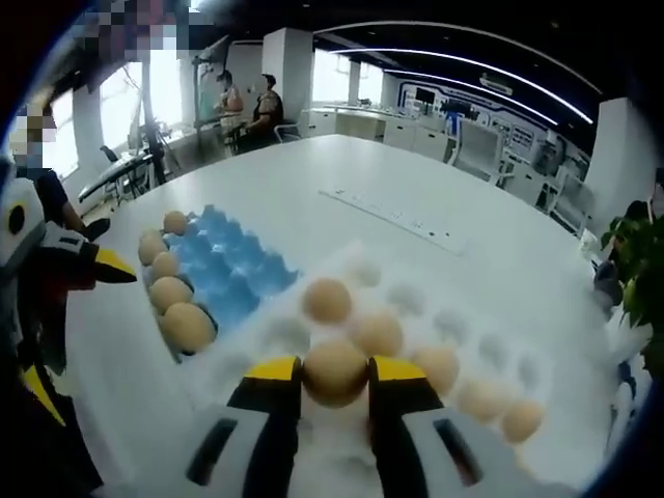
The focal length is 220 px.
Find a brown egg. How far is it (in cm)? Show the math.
Pixel: (326, 301)
Endpoints: (303, 300), (351, 300)
Apparent size = 351 − 303 = 48 px
Actual size ≈ 4.1 cm
Depth = focal length × actual size ÷ apparent size = 220 × 4.1 ÷ 48 = 18.8 cm
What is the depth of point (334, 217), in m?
0.363
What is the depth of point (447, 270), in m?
0.278
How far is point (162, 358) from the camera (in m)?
0.153
